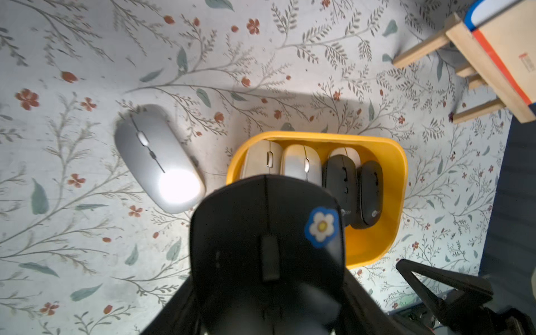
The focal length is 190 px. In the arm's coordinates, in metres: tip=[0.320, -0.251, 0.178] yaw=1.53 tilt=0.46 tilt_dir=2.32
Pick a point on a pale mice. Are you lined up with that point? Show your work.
Pale mice: pixel (262, 156)
Spot straight below the gripper: (226, 190)
Error right in the image ≈ 0.038 m
Error up in the image ≈ 0.044 m
Image right, in the arm's axes = (cos(yaw), sin(yaw)) = (cos(1.53), sin(1.53)) = (0.041, 0.999)
Image up, in the arm's axes = (-sin(yaw), cos(yaw)) = (-0.999, 0.041)
Move = error right × image right + error up × image up = 0.038 × (0.041, 0.999) + 0.044 × (-0.999, 0.041) = (-0.042, 0.040) m
Goal = tip + move = (0.320, -0.251) + (-0.042, 0.040) = (0.278, -0.211) m
Length of the move = √((-0.042)² + 0.040²) = 0.058 m
Lined up (within 0.02 m)? 0.058 ≥ 0.02, so no
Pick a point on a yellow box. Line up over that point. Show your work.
Yellow box: pixel (399, 186)
Spot straight below the gripper: (226, 190)
Error right in the image ≈ 0.225 m
Error up in the image ≈ 0.002 m
Image right, in the arm's axes = (cos(yaw), sin(yaw)) = (cos(1.53), sin(1.53)) = (0.041, 0.999)
Image up, in the arm's axes = (-sin(yaw), cos(yaw)) = (-0.999, 0.041)
Move = error right × image right + error up × image up = 0.225 × (0.041, 0.999) + 0.002 × (-0.999, 0.041) = (0.007, 0.225) m
Goal = tip + move = (0.320, -0.251) + (0.007, 0.225) = (0.327, -0.026) m
Length of the move = √(0.007² + 0.225²) = 0.225 m
Lined up before the move (within 0.02 m)? 0.225 ≥ 0.02, so no
